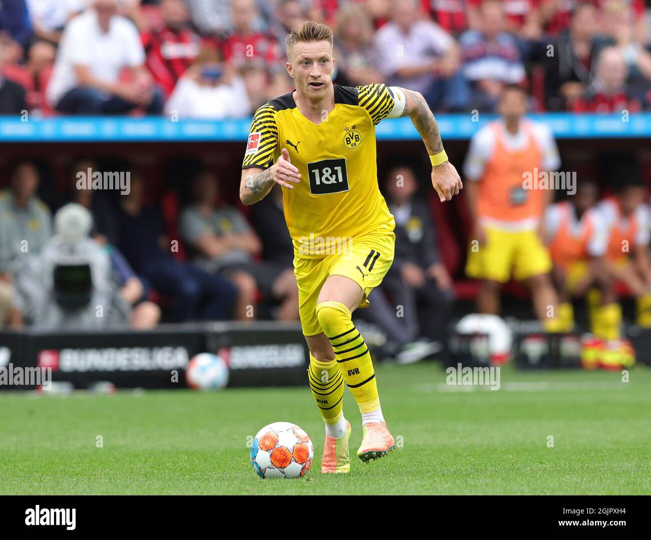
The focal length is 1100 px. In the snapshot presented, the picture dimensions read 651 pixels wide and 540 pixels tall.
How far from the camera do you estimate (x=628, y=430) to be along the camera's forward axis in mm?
8219

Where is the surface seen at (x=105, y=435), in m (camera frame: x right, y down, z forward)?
(-1.66, 1.25, 8.27)

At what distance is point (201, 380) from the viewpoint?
12.4 m

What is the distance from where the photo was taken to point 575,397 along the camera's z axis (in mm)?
11055

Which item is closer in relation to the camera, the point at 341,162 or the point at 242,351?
the point at 341,162

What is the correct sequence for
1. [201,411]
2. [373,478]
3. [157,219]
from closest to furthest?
[373,478] < [201,411] < [157,219]

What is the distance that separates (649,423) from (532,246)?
6.58m

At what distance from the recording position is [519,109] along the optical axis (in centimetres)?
1465

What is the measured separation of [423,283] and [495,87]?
3021 mm

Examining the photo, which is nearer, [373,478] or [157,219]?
[373,478]

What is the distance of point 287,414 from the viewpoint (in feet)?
31.5

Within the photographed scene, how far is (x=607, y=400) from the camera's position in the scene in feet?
35.1

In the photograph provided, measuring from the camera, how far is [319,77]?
243 inches

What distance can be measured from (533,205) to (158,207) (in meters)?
5.48

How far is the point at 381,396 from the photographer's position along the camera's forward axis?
1126 cm

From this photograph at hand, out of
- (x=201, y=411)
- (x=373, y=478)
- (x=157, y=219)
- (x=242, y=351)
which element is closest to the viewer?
(x=373, y=478)

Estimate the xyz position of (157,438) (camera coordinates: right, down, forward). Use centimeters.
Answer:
(-123, 123, 803)

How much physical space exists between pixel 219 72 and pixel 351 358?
9387 mm

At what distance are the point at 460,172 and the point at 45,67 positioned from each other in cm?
681

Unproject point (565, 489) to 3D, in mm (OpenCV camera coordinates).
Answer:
(1166, 1066, 5336)

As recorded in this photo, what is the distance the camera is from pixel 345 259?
21.0 feet

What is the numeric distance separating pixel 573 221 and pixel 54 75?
25.7 feet

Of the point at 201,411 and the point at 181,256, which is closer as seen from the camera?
the point at 201,411
